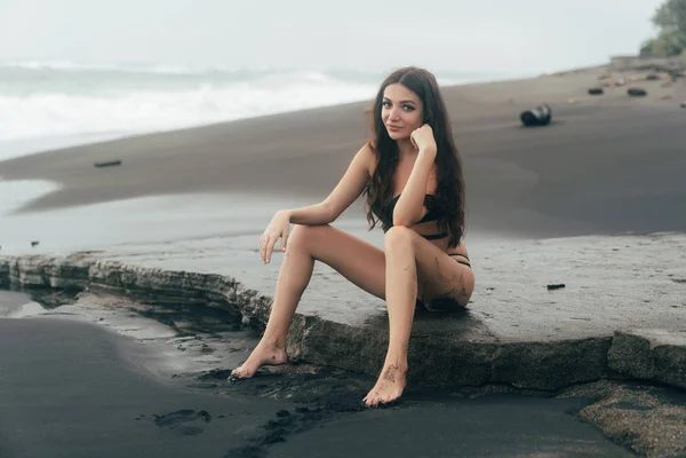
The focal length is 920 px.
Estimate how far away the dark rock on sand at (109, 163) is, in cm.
1200.8
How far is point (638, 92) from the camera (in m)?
14.531
